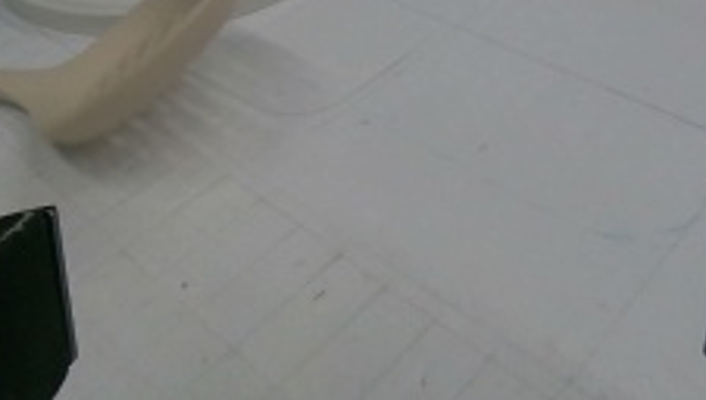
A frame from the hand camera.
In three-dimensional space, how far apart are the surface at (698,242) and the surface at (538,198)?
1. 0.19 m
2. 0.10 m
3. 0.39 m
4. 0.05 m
4

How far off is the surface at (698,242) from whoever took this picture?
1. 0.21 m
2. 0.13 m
1

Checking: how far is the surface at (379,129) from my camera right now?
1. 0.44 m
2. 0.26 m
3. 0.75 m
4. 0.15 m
2

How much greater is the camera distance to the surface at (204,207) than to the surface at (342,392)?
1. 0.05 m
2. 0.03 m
1

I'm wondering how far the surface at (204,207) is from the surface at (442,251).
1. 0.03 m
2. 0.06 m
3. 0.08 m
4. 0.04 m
3

